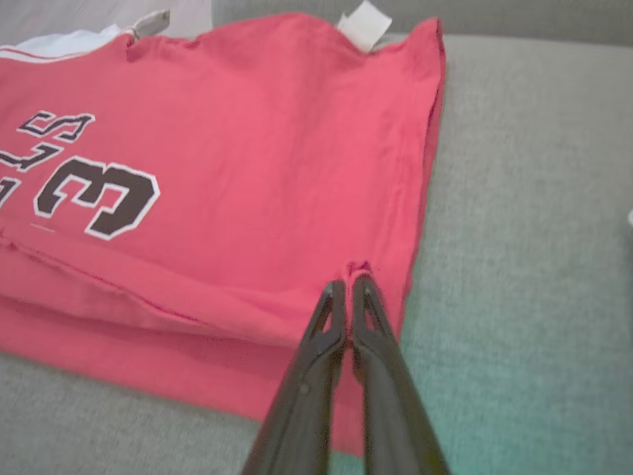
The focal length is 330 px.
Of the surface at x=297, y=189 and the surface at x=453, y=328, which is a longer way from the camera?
The surface at x=297, y=189
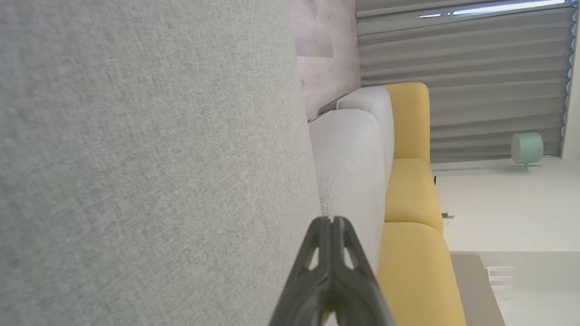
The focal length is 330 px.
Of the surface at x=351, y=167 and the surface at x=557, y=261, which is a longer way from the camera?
The surface at x=557, y=261
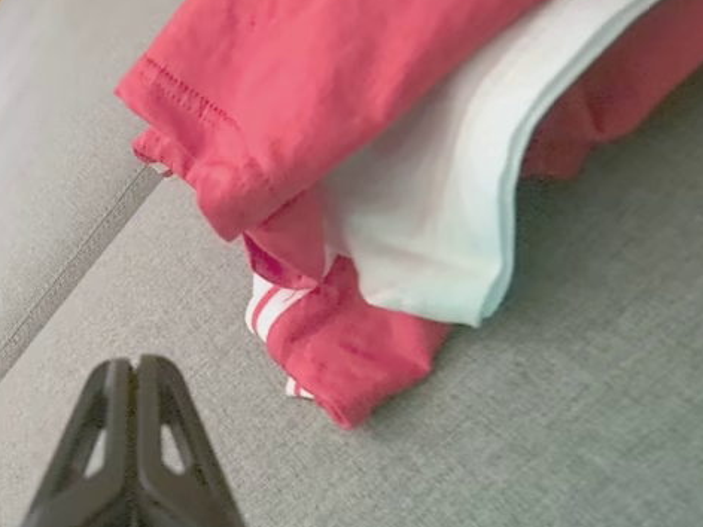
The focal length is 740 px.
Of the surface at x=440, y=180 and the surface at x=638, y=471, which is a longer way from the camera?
The surface at x=440, y=180
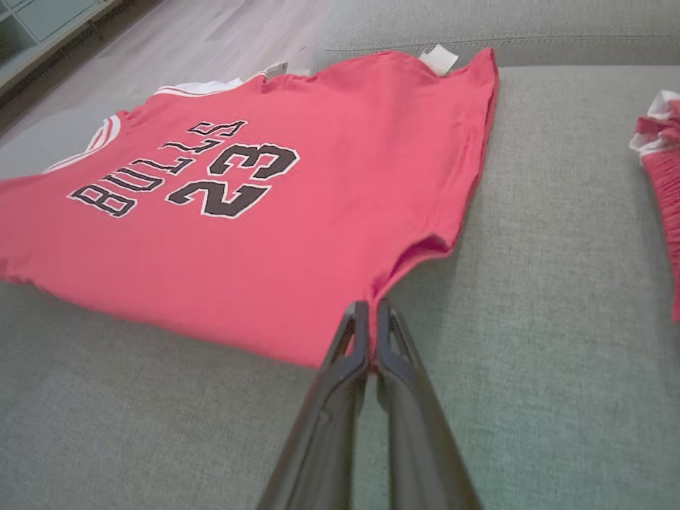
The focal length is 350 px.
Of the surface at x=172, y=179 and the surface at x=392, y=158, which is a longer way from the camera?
The surface at x=172, y=179
